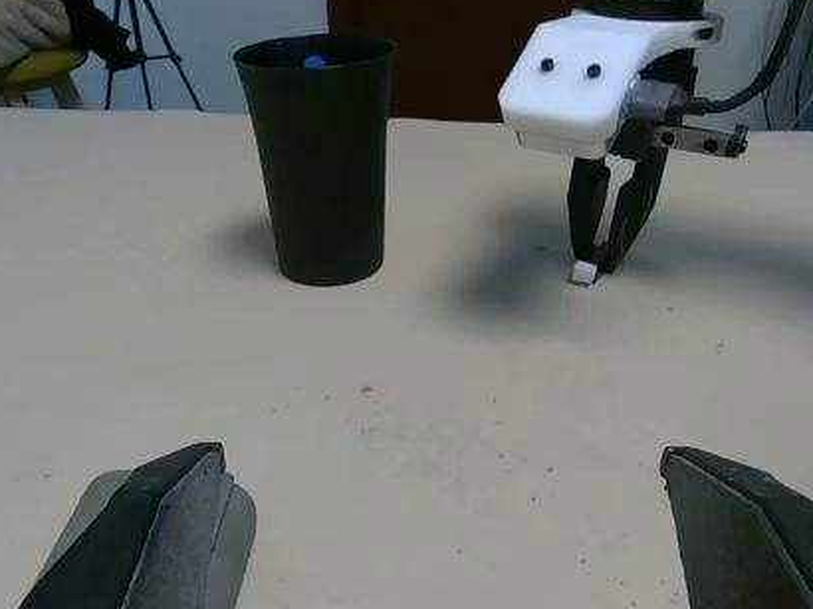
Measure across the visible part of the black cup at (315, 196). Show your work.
Real size ~ 12.8 cm
Endpoints: (315, 36), (315, 284)
Apparent size = 284 - 36 = 248 px
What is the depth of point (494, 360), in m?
0.345
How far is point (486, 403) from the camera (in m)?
0.318
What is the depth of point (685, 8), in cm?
32.3
